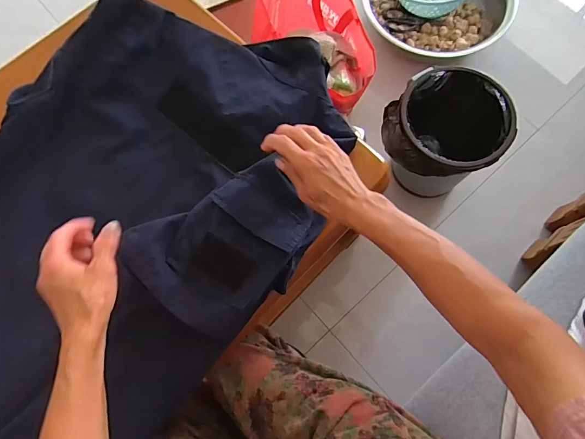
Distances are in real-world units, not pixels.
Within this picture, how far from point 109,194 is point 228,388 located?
1.022ft

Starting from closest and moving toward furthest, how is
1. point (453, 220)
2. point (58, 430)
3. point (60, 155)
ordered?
point (58, 430) → point (60, 155) → point (453, 220)

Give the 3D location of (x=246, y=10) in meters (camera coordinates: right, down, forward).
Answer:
(-0.102, -0.473, 0.862)

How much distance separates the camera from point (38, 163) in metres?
0.54

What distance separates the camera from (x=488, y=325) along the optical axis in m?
0.30

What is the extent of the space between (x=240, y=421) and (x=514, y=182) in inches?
36.39

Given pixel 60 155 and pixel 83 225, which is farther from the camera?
pixel 60 155

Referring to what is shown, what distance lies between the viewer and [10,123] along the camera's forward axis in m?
0.55

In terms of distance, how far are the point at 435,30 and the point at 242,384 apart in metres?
1.02

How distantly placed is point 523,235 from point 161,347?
0.94 meters

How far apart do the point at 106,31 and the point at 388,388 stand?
1.00 m

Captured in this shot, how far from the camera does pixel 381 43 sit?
108.0cm

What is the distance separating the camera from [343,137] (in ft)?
1.69

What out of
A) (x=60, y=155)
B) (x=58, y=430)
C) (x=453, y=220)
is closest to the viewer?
(x=58, y=430)

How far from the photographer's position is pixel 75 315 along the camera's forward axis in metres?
0.36

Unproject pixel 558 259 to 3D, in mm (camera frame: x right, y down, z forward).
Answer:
(382, 57, 516)

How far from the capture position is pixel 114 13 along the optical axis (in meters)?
0.52

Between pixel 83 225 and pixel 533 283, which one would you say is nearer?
pixel 83 225

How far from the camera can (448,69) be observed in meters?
0.77

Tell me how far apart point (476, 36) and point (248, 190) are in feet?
3.04

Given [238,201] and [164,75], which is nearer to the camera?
[238,201]

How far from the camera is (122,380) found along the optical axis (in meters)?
0.45

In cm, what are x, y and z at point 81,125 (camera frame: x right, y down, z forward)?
(-29.1, -13.0, 54.4)
